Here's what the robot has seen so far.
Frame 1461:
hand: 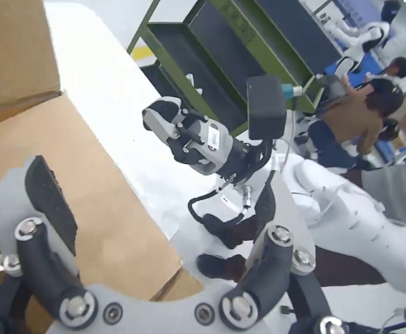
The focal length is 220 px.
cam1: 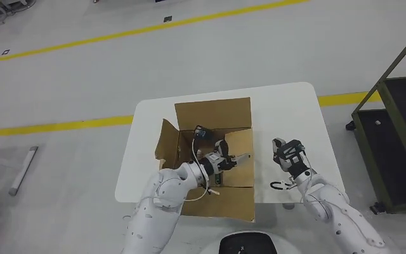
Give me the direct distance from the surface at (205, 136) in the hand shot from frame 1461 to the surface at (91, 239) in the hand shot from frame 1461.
I get 179 millimeters.
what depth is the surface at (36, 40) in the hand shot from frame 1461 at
That's 170 millimeters.
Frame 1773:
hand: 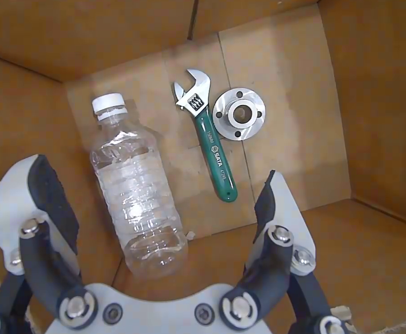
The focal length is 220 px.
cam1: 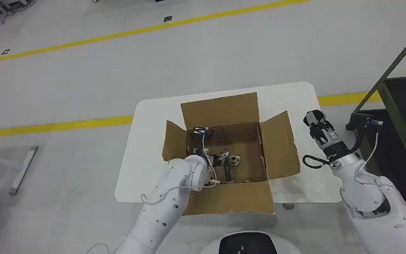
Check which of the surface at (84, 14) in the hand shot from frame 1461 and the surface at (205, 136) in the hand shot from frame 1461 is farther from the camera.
My answer is the surface at (84, 14) in the hand shot from frame 1461.
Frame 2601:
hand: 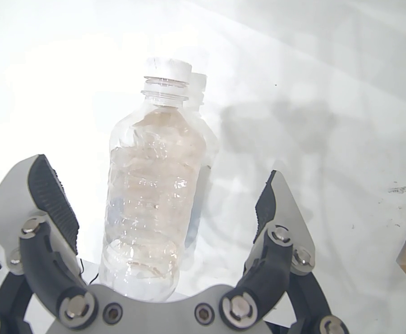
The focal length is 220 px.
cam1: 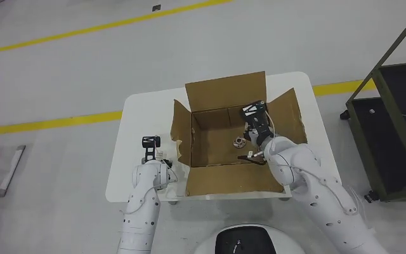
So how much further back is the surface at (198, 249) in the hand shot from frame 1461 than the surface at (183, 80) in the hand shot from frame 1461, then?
Estimated 265 millimeters.
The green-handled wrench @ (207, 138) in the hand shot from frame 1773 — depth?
I'd say 515 millimeters.
